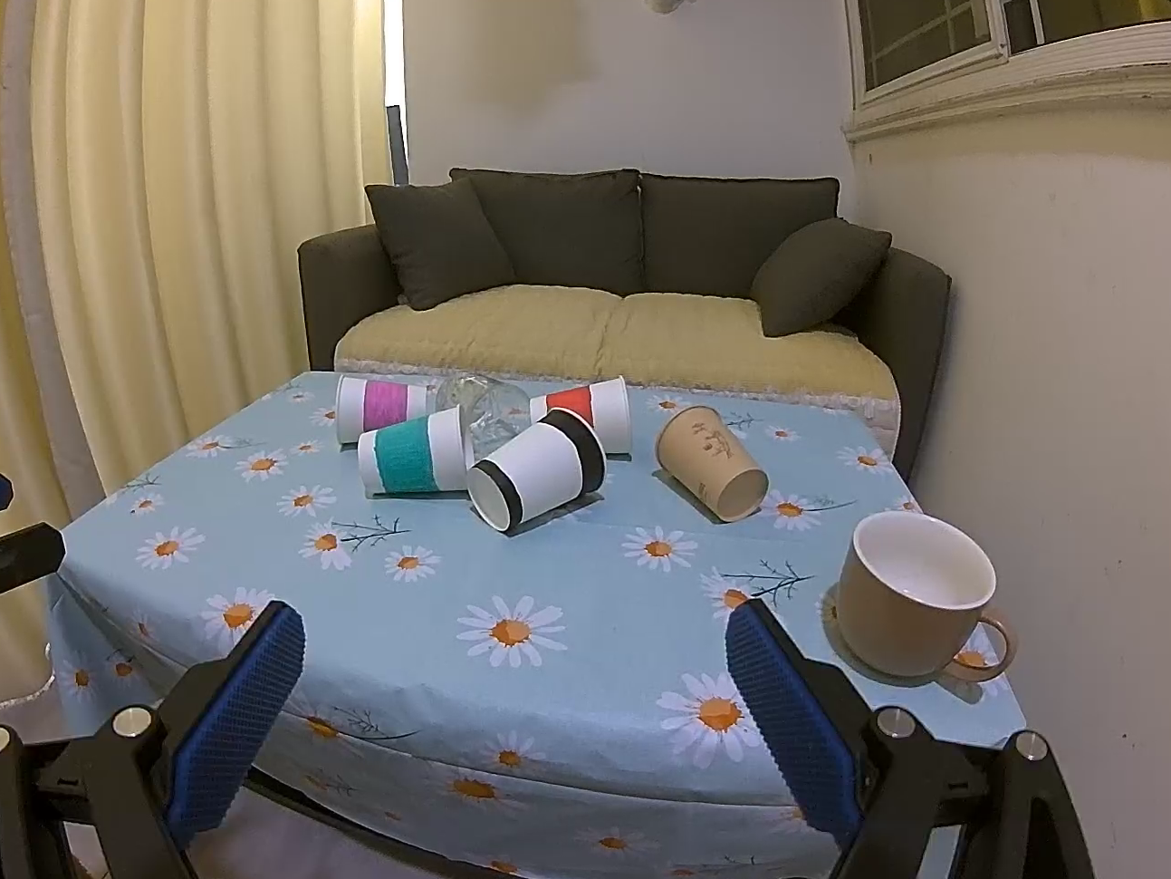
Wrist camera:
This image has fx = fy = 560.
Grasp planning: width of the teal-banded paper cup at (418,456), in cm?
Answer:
About 6.1 centimeters.
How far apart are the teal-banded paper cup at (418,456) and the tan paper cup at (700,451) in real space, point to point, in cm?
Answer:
About 22.6 centimeters.
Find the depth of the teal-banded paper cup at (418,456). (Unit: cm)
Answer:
About 44.7 centimeters.
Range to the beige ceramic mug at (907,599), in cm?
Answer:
About 22.6 centimeters.
